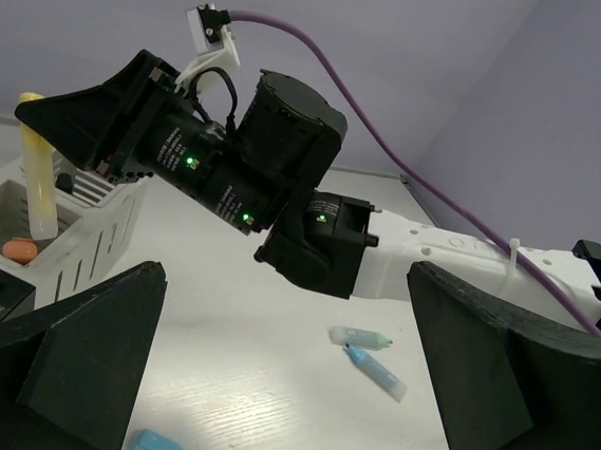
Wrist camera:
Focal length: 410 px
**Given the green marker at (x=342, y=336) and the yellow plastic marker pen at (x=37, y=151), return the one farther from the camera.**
The green marker is further.

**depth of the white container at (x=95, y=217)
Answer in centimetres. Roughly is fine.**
Looks like 39 centimetres.

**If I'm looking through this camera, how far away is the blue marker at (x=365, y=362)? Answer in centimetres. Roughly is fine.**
About 57 centimetres from the camera.

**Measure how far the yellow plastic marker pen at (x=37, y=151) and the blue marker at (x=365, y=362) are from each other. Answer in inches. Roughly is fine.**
It's about 18 inches.

